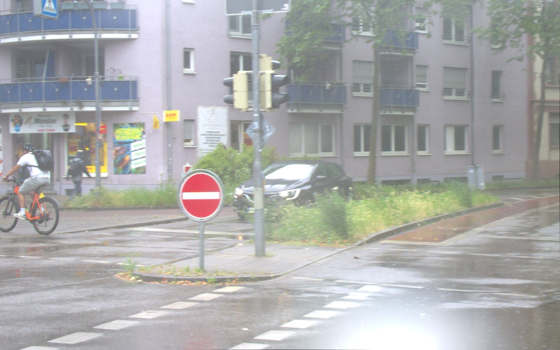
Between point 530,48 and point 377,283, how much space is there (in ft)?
141

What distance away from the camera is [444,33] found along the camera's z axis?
48533mm

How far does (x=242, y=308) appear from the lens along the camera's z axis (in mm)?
12839

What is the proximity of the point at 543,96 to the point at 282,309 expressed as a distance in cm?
4360

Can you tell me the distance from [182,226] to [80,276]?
144cm

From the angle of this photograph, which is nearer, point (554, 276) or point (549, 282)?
point (549, 282)

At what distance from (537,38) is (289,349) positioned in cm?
4391

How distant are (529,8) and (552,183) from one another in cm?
879

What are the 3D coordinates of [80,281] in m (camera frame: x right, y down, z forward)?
(-2.52, 1.40, 12.75)

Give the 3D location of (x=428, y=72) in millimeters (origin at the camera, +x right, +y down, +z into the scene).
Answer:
(7208, -4729, 47898)

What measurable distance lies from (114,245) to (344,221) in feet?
19.9

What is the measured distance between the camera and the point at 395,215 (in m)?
20.4

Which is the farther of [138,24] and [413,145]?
[413,145]

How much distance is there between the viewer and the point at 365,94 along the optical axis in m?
45.0

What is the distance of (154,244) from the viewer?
12.9 meters

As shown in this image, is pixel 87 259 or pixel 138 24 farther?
pixel 138 24

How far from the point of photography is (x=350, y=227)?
706 inches

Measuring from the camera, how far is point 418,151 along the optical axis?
155 ft

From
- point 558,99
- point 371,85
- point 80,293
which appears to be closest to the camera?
point 80,293

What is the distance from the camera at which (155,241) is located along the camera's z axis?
12.9 m

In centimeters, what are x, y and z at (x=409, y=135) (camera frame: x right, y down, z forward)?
(628, -170, 4783)

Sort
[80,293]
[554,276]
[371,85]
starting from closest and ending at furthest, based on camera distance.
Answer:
[80,293]
[554,276]
[371,85]

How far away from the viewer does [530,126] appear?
174 feet
